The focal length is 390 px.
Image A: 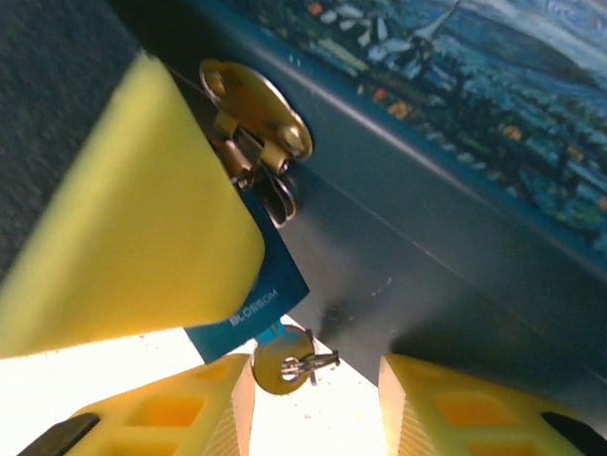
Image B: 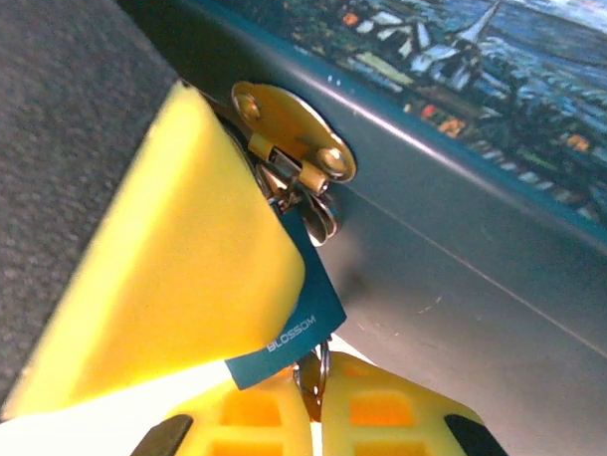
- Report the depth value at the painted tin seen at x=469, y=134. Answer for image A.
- I'd say 4.7 cm.
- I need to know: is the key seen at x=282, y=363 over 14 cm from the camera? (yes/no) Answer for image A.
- No
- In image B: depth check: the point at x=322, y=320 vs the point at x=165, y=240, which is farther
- That's the point at x=322, y=320.
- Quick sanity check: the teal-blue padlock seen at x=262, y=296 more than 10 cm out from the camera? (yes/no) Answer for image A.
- No
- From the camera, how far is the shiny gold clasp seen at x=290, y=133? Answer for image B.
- It's roughly 6.6 cm from the lens.
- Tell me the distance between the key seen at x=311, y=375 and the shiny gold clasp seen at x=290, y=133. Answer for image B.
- roughly 4.7 cm
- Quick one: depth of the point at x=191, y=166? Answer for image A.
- Close to 5.0 cm.
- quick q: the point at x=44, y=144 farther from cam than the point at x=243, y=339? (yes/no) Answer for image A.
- No
